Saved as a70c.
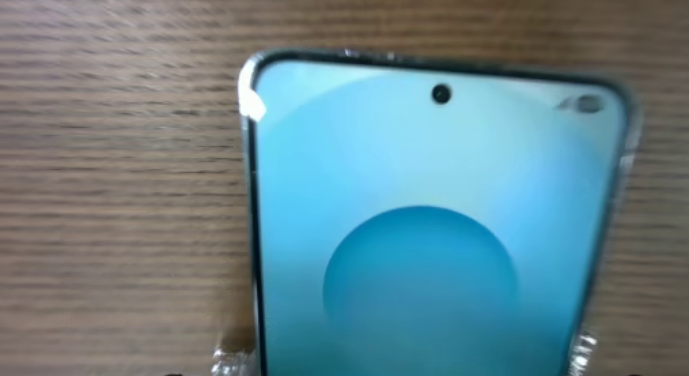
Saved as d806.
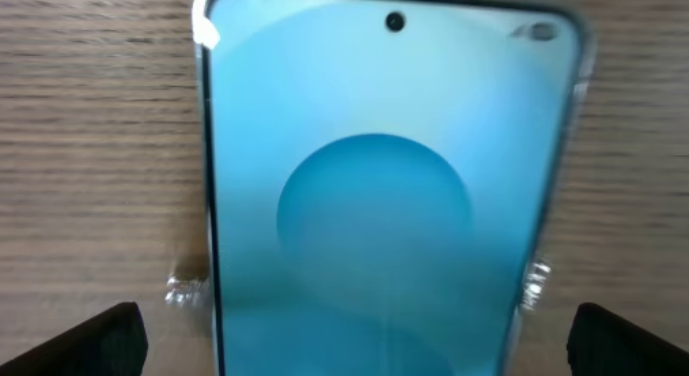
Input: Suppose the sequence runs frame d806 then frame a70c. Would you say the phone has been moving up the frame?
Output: no
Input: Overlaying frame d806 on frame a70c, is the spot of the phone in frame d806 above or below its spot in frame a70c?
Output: above
